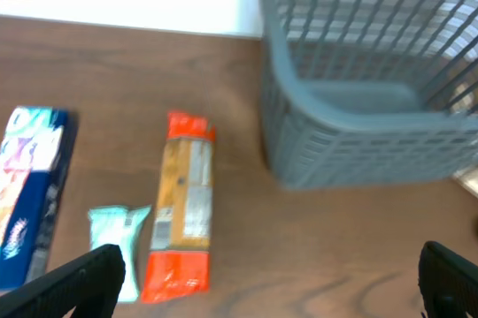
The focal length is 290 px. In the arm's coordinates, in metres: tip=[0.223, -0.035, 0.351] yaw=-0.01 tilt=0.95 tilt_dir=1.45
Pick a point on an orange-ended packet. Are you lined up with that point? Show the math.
Orange-ended packet: pixel (178, 261)
Going straight down, the gripper lands at: (217, 297)
Error right in the image ≈ -0.058 m
Error up in the image ≈ 0.042 m
Image right, in the arm's axes = (cos(yaw), sin(yaw)) = (cos(-0.01), sin(-0.01)) = (1.000, -0.010)
Image up, in the arm's axes = (-sin(yaw), cos(yaw)) = (0.010, 1.000)
Move = error right · image right + error up · image up = -0.058 · (1.000, -0.010) + 0.042 · (0.010, 1.000) = (-0.058, 0.043) m
Goal = tip + move = (0.223, -0.035) + (-0.058, 0.043) = (0.165, 0.008) m
Distance to move = √((-0.058)² + 0.043²) = 0.072 m
Lined up (within 0.02 m)? 0.072 ≥ 0.02, so no
